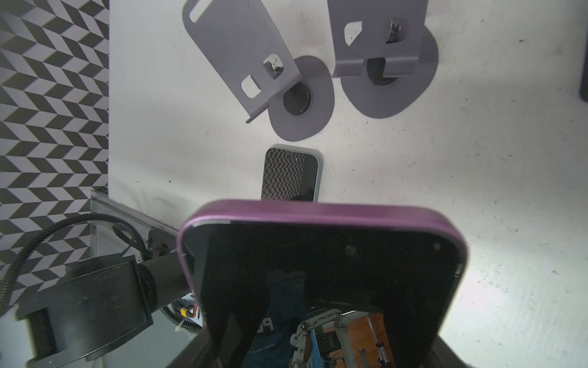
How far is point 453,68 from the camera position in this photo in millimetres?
172

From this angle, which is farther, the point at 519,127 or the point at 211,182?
the point at 211,182

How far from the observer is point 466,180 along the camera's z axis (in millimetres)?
174

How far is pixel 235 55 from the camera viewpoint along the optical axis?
161 mm

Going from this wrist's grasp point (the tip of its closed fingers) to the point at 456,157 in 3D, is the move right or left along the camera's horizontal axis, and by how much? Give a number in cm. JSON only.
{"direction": "right", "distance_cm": 12.6}

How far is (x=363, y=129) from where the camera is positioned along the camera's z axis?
204 mm

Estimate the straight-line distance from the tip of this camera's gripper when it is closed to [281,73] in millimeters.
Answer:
159

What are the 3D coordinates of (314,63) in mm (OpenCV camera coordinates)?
(8, -127, 217)

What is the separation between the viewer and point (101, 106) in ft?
1.36

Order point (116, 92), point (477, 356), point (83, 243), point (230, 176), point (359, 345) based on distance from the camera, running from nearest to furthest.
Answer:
point (359, 345), point (477, 356), point (230, 176), point (116, 92), point (83, 243)

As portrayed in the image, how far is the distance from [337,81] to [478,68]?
116 mm

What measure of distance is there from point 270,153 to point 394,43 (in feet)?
0.51

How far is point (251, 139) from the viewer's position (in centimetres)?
26.0

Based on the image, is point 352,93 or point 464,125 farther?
point 352,93

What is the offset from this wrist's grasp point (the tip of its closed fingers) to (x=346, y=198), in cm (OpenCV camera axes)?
(4.1, -4.4, 12.2)

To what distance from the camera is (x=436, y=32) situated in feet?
0.57

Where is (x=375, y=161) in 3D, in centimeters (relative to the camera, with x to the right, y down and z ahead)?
(6.7, -2.8, 20.2)

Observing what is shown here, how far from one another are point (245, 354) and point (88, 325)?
8.23 inches

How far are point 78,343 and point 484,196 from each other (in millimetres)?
365

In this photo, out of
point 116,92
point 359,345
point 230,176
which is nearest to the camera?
point 359,345

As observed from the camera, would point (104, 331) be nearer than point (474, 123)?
No

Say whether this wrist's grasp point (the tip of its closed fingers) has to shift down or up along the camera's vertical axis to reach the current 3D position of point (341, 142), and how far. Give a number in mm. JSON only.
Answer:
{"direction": "up", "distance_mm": 98}

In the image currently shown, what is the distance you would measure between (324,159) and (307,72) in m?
0.09

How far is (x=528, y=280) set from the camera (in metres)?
0.16

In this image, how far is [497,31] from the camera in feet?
0.52

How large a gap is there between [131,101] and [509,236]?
21.01 inches

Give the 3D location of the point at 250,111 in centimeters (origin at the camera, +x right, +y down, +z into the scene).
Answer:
(-5.0, -6.7, 18.4)
